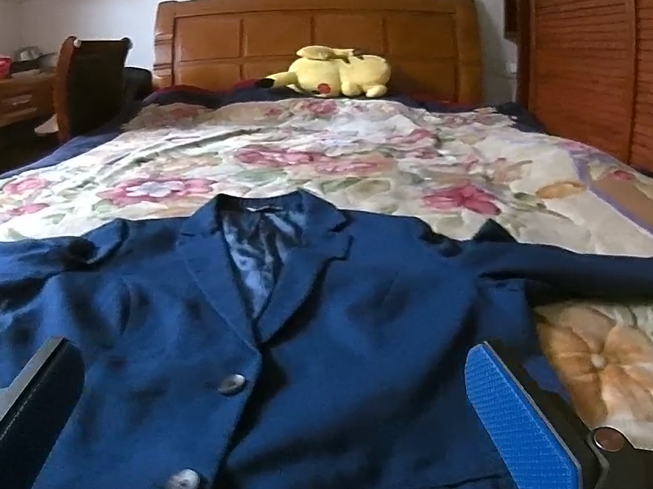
Does the part of the wooden headboard at pixel (x=218, y=41) lie within pixel columns 0 to width / 2?
Yes
Sweeping your eyes across from the right edge, would the wooden headboard at pixel (x=218, y=41) be seen after or before the midpoint?
After
